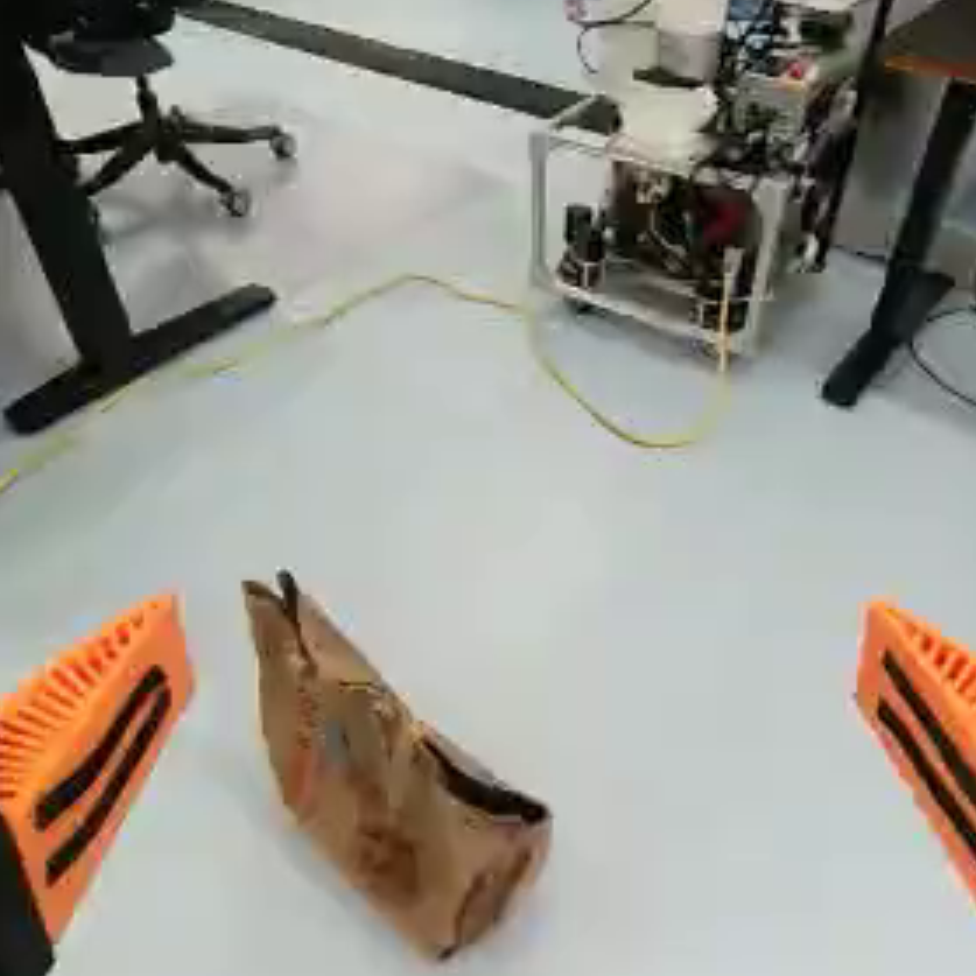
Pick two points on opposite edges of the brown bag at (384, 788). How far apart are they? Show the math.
Physical span ≈ 33.8 cm
Opposite edges: (259, 675), (508, 901)
Span in pixels = √((508 − 259)² + (901 − 675)²) = 336 px
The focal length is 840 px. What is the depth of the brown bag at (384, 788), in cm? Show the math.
Depth = focal length × physical span ÷ span in pixels = 840 × 33.8 ÷ 336 = 84.5 cm
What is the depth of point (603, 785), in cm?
103.2
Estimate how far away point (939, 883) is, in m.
0.94
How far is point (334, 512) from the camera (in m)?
1.38
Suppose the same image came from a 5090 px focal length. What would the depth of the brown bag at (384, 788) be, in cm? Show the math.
Depth = focal length × physical span ÷ span in pixels = 5090 × 33.8 ÷ 336 = 512.0 cm
